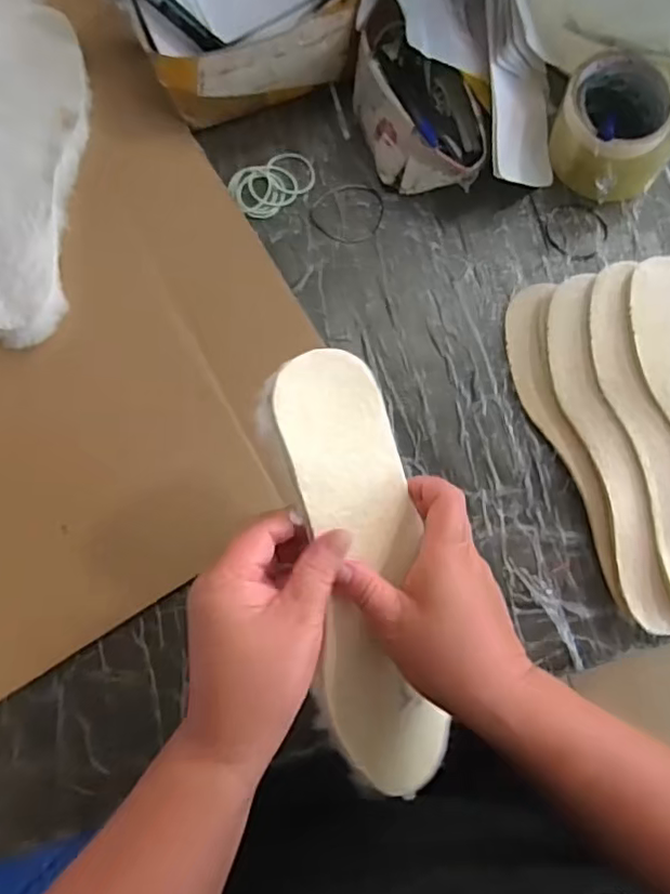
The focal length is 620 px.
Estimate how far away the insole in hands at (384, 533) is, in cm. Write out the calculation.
Endpoints: (314, 350), (405, 800)
Real span ≈ 27.5 cm
Span in pixels = √((405 − 314)² + (800 − 350)²) = 459 px
Depth = focal length × real span / span in pixels = 620 × 27.5 / 459 = 37.1 cm
